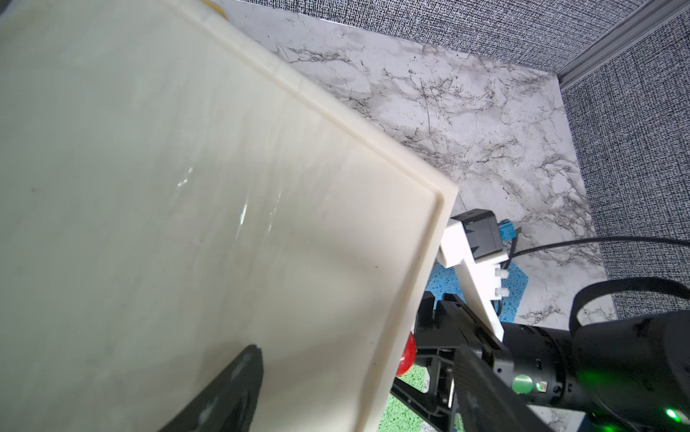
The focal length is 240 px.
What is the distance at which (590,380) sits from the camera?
6.03 inches

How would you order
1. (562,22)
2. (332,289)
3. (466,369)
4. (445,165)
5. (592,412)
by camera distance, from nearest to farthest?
1. (466,369)
2. (332,289)
3. (592,412)
4. (445,165)
5. (562,22)

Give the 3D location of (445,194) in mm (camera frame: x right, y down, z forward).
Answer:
(51, -13, 133)

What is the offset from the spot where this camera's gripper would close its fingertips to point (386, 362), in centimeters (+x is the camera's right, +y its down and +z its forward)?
(1.5, 0.9, 1.3)

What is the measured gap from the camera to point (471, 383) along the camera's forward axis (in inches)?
3.00

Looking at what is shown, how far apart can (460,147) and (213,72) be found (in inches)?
16.42

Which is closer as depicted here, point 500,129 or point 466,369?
point 466,369

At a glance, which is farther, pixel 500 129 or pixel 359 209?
pixel 500 129

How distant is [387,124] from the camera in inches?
15.37

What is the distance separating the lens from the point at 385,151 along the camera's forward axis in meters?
0.126

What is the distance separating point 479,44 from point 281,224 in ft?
1.909

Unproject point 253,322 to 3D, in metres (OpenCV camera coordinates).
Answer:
(-0.038, 0.037, 0.094)

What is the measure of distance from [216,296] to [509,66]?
66.1 cm

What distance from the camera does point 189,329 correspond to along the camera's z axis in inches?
3.41

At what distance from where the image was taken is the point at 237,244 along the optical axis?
0.097 m

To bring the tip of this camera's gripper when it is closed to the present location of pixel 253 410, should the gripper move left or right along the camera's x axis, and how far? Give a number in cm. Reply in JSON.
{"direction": "left", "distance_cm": 3.6}

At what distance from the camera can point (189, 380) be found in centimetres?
8.4

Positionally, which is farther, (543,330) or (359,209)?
(543,330)

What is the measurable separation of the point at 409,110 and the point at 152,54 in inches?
14.78

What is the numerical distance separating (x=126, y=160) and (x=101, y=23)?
0.172 ft

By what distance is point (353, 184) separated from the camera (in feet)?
0.388

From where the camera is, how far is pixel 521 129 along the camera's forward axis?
1.608 feet

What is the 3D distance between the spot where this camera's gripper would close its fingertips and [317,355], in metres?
0.015

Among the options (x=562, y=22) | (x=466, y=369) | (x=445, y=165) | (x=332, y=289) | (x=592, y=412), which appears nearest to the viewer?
(x=466, y=369)

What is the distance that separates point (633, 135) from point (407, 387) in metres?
0.694

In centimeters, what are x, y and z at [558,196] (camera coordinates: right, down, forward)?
(41.7, -4.5, 48.9)

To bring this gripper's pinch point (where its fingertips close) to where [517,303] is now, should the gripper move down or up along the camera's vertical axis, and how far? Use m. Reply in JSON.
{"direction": "down", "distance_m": 0.079}
